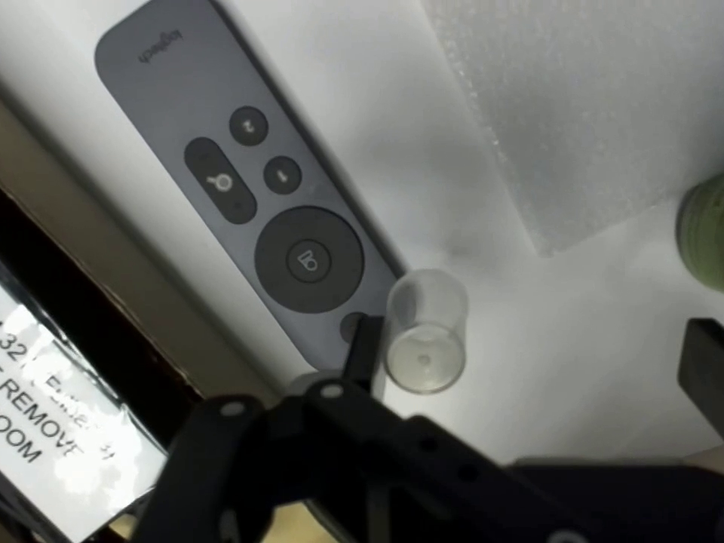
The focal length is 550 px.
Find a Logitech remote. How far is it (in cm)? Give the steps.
Location: (237, 170)
Endpoints: (200, 215), (304, 140)
Apparent span = √((304 - 200)² + (215 - 140)²) = 128 px
Actual span ≈ 4.5 cm
Distance from the camera = focal length × actual span / apparent span = 550 × 4.5 / 128 = 19.3 cm
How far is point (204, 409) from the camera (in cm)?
10.7
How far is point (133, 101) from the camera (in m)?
0.186
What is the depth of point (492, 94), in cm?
19.0
